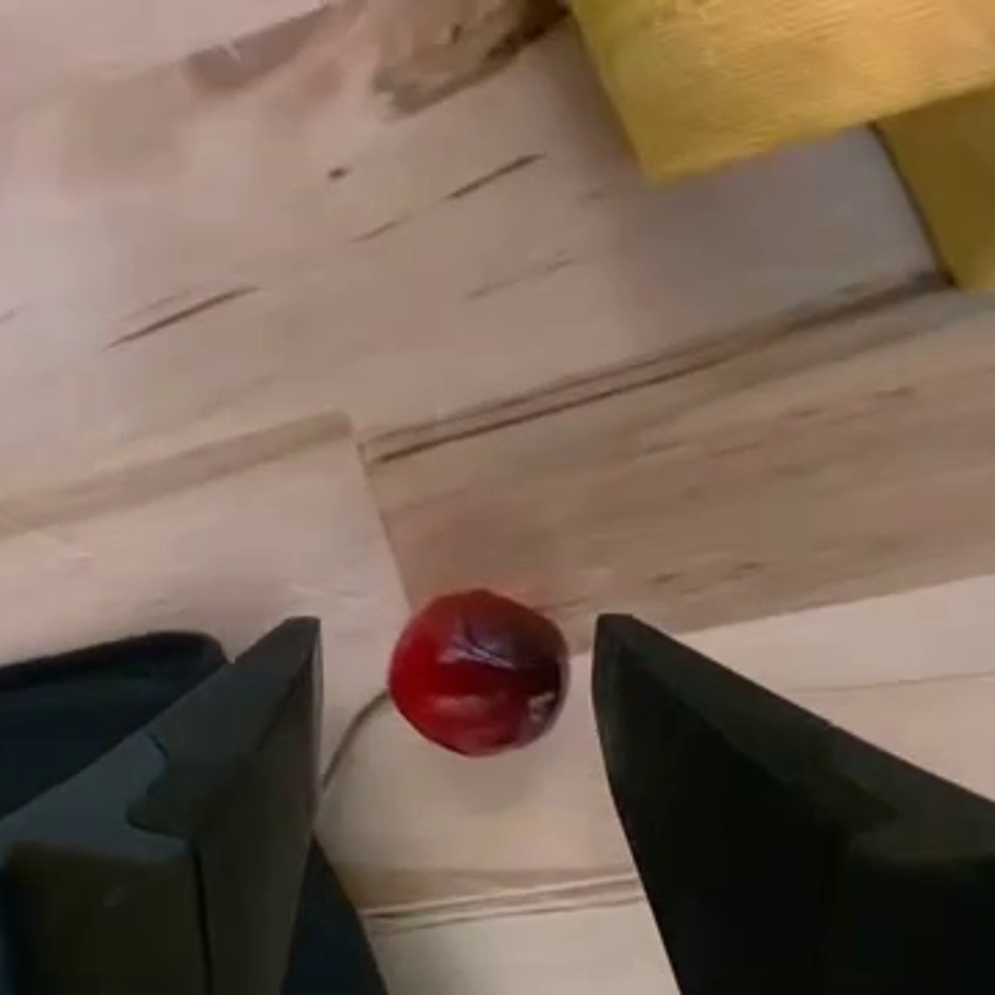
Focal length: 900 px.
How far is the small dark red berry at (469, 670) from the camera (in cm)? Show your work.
True size: about 2.2 cm
Edge pixels: (396, 641), (560, 707)
Size in pixels = sqrt((560 - 396)^2 + (707 - 641)^2) = 177 px
Depth = focal length * true size / size in pixels = 900 * 2.2 / 177 = 11.2 cm
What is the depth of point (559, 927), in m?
0.153
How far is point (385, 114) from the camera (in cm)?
10.0
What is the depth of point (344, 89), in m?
0.099
